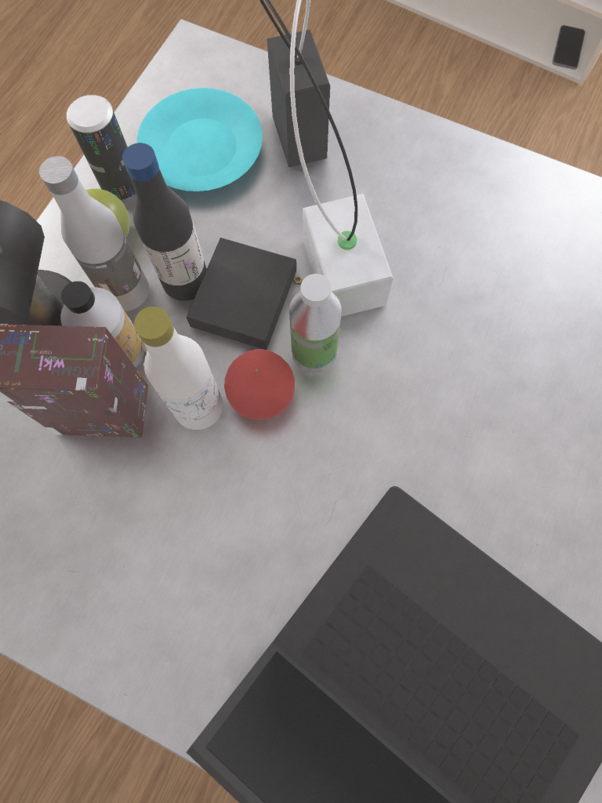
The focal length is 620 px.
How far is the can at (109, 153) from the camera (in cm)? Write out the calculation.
Physical size ~ 13.3 cm
Edge pixels: (81, 97), (130, 196)
Size in the image = sqrt((130 - 81)**2 + (196 - 97)**2) = 110 px
Depth = focal length * physical size / size in the image = 620 * 13.3 / 110 = 75.0 cm
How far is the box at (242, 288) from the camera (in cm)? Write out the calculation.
Physical size ~ 12.0 cm
Edge pixels: (224, 337), (258, 249)
Size in the image = sqrt((258 - 224)**2 + (337 - 249)**2) = 94 px
Depth = focal length * physical size / size in the image = 620 * 12.0 / 94 = 79.1 cm
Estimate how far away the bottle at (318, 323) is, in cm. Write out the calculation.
Physical size ~ 5.1 cm
Edge pixels: (290, 323), (339, 323)
Size in the image = 339 - 290 = 49 px
Depth = focal length * physical size / size in the image = 620 * 5.1 / 49 = 64.5 cm
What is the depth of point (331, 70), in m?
1.739
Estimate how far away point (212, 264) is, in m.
0.769
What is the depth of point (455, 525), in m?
0.696
